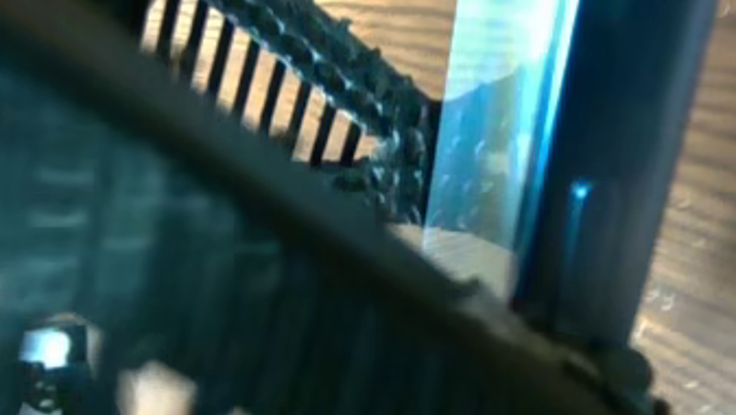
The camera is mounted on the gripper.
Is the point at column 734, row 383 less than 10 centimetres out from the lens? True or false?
false
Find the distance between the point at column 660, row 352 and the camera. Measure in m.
0.167 metres
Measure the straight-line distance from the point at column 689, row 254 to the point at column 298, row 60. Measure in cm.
10.3 centimetres
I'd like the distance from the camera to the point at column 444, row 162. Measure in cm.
10.0 centimetres
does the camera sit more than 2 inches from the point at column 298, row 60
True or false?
true
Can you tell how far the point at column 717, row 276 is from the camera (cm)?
15.4 centimetres
